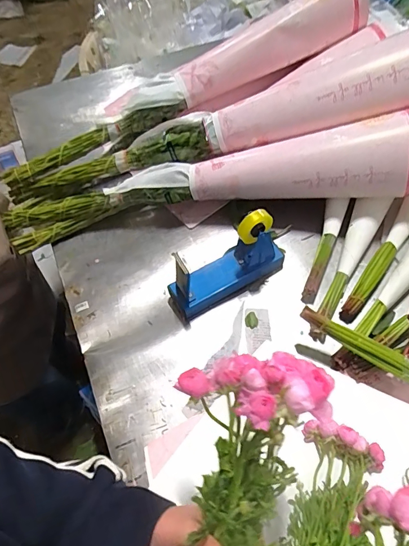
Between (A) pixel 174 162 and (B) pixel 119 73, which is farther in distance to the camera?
(B) pixel 119 73

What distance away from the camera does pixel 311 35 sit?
2.657 feet

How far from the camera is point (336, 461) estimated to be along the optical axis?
1.686 ft

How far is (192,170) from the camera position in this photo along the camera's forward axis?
72.2cm

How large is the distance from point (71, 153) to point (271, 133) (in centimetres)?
38.6

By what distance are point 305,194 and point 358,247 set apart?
0.442 ft

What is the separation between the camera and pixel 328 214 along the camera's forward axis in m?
0.729

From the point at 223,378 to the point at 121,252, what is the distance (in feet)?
1.638

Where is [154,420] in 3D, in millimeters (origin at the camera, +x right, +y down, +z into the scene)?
(-76, 224, 583)

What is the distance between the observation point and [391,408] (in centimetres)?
54.6

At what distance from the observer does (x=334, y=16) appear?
79.3 cm

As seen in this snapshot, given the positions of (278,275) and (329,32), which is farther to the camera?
(329,32)

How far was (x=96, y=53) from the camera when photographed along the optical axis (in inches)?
59.73

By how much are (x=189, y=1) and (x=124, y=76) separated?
877mm

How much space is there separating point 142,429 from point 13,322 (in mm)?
412

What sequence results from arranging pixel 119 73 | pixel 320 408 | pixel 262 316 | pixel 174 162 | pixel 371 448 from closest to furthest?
pixel 320 408 < pixel 371 448 < pixel 262 316 < pixel 174 162 < pixel 119 73

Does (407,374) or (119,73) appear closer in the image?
(407,374)

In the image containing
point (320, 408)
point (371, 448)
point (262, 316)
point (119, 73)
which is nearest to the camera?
point (320, 408)

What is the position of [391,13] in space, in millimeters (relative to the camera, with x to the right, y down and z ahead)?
(558, -765, 1212)

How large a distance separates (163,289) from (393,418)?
1.394ft

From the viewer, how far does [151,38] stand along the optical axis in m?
1.602

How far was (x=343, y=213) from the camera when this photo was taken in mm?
733

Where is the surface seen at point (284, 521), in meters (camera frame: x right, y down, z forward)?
(0.103, 0.319, 0.473)
